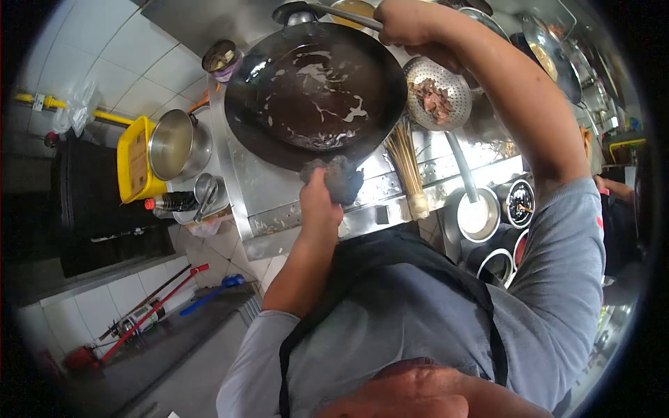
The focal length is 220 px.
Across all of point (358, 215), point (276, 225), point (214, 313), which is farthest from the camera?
point (214, 313)

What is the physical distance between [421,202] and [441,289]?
38.9 centimetres

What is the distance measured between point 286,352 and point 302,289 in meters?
0.141

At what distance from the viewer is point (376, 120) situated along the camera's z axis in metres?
0.495

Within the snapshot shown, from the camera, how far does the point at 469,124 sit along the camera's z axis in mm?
594

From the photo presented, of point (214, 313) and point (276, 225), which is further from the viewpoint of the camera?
point (214, 313)

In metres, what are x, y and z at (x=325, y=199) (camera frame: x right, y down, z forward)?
(0.000, 0.001, 0.367)

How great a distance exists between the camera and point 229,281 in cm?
135.3

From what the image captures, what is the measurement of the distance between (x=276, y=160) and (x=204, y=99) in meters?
0.955

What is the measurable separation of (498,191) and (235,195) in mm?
924

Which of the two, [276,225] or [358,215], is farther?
[276,225]

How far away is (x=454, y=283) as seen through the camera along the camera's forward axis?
21.2 centimetres

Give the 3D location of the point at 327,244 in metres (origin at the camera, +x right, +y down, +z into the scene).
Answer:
(0.003, 0.078, 0.359)

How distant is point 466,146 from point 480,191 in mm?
170

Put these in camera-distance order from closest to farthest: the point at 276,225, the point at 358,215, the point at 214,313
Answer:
the point at 358,215 → the point at 276,225 → the point at 214,313

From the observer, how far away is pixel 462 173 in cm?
50.7

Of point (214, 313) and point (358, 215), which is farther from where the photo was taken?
point (214, 313)

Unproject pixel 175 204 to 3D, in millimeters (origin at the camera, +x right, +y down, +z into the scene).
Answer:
(-538, 20, 632)

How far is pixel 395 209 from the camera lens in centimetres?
61.6

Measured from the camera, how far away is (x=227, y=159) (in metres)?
0.700

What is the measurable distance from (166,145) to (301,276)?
0.823m

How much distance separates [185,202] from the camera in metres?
0.677

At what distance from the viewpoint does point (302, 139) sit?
51.0 centimetres
